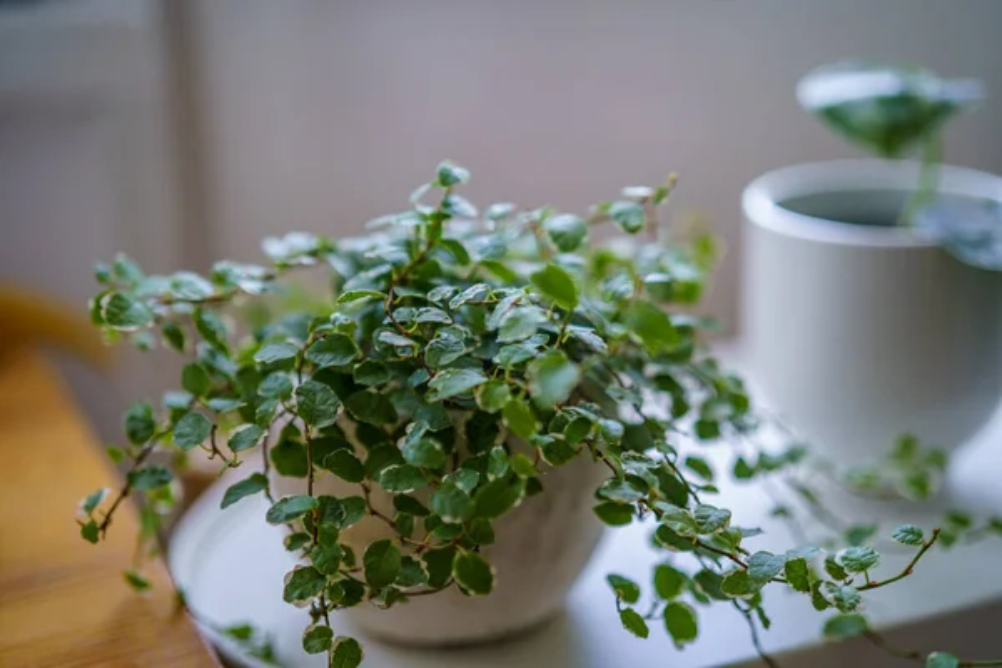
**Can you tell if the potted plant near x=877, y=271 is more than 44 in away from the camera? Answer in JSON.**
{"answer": false}

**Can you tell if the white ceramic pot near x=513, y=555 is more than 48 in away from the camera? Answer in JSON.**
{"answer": false}

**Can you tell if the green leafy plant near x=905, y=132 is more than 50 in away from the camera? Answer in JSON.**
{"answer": false}

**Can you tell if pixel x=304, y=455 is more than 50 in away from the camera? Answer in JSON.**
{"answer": false}

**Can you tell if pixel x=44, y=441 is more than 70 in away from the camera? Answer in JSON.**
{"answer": false}

